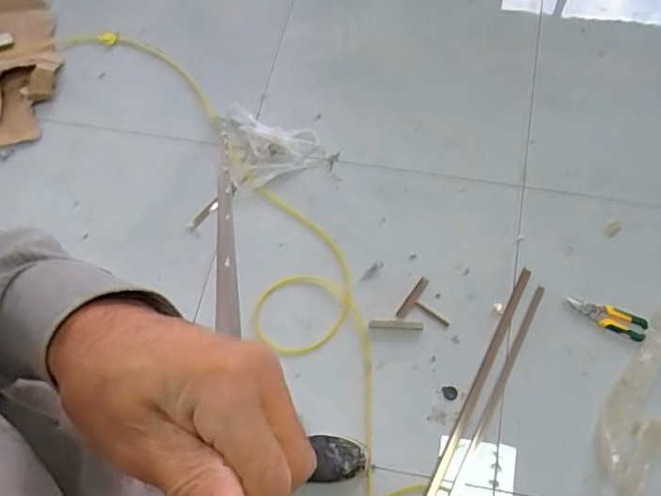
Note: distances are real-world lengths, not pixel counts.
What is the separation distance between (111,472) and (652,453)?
1.241m

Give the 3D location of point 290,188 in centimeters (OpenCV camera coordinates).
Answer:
(-10.6, -16.1, 156.3)

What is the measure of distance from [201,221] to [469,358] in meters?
0.784

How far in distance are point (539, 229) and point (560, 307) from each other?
0.692ft

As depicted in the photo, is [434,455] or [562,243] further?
[562,243]

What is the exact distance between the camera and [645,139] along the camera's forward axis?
59.73 inches

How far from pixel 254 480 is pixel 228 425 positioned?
23 millimetres

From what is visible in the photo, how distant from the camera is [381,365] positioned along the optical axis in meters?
1.358

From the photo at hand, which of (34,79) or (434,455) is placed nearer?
(434,455)

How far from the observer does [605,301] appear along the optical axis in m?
1.382

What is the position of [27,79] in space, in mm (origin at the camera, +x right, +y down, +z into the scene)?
(-890, -495, 1776)

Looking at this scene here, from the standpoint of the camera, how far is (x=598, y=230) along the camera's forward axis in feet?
4.628

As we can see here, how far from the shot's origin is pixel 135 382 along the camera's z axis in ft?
0.756

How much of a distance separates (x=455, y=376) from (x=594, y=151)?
0.728 meters

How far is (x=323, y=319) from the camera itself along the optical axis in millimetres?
1432

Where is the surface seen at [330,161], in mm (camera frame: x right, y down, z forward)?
(5, -242, 1597)

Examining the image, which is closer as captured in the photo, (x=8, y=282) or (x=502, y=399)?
(x=8, y=282)

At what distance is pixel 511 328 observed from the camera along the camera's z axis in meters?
1.370

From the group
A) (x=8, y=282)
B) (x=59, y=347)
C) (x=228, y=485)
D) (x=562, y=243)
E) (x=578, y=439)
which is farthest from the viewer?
(x=562, y=243)

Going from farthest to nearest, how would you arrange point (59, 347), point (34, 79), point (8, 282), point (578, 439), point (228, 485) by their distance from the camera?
point (34, 79), point (578, 439), point (8, 282), point (59, 347), point (228, 485)

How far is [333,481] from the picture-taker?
126.5cm

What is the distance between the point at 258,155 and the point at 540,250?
83.1 centimetres

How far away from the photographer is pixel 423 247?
4.802 ft
